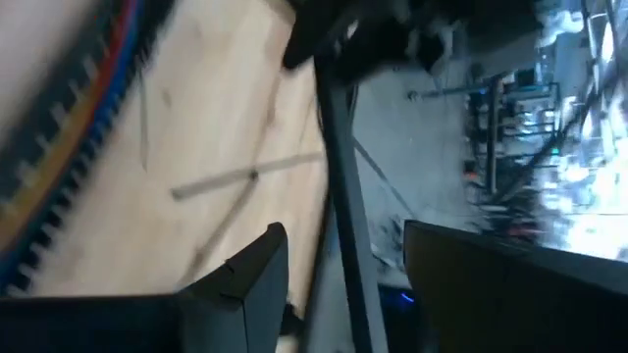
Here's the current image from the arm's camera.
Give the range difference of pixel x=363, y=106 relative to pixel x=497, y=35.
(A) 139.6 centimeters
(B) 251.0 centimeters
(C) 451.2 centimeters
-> (B) 251.0 centimeters
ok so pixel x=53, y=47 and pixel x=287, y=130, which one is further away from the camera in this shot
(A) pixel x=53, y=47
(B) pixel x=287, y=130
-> (B) pixel x=287, y=130
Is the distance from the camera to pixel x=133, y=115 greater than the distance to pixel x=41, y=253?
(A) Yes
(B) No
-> (A) Yes
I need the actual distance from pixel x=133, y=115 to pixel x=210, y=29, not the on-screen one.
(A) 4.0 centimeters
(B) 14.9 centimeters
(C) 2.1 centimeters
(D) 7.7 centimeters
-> (B) 14.9 centimeters
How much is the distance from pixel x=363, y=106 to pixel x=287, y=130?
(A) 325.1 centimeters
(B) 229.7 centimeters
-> (B) 229.7 centimeters
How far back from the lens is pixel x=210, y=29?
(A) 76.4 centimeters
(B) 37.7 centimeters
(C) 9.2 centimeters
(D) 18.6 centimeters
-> (B) 37.7 centimeters
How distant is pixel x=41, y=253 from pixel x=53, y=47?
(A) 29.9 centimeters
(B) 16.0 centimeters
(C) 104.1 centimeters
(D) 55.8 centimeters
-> (B) 16.0 centimeters
